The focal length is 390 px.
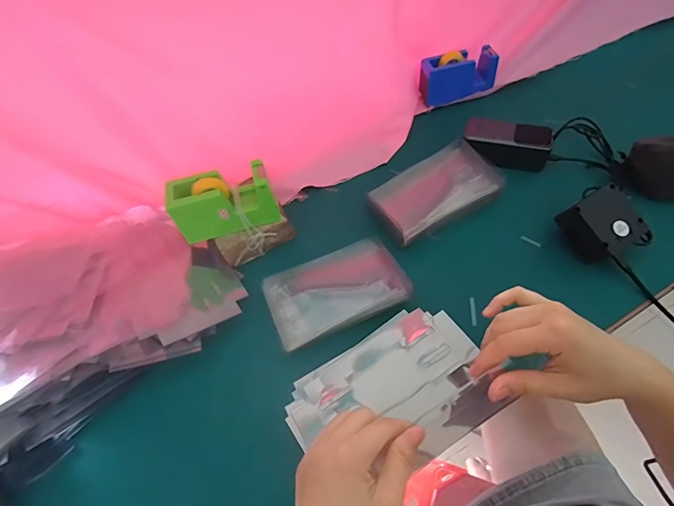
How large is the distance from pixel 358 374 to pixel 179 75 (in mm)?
439

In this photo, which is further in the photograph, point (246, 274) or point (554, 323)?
point (246, 274)

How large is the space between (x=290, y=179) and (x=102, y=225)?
0.289 metres

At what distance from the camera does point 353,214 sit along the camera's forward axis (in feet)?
1.983

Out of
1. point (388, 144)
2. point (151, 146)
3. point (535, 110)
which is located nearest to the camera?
point (151, 146)

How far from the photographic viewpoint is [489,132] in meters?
0.581

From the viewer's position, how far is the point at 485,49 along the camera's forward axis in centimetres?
67.4

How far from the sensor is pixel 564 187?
61.3 cm

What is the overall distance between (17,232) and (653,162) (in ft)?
2.930

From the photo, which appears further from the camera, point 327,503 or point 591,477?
point 591,477

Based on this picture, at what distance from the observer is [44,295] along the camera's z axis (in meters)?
0.472

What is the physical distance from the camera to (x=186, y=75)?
503 millimetres

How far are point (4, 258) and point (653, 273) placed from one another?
39.03 inches

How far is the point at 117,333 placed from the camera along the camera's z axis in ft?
1.482

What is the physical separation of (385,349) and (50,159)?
498 mm

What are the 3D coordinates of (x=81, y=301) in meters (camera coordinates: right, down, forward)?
(-0.317, 0.060, 0.490)

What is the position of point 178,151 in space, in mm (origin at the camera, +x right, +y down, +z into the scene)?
(-218, -140, 541)

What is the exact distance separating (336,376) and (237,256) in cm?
21.5

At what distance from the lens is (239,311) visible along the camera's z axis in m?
0.504

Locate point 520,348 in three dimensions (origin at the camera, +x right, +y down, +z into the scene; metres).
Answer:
(0.143, 0.074, 0.296)

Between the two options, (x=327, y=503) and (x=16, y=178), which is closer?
(x=327, y=503)

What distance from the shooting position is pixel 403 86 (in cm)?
62.7

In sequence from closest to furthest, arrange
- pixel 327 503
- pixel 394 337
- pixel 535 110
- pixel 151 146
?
1. pixel 327 503
2. pixel 394 337
3. pixel 151 146
4. pixel 535 110
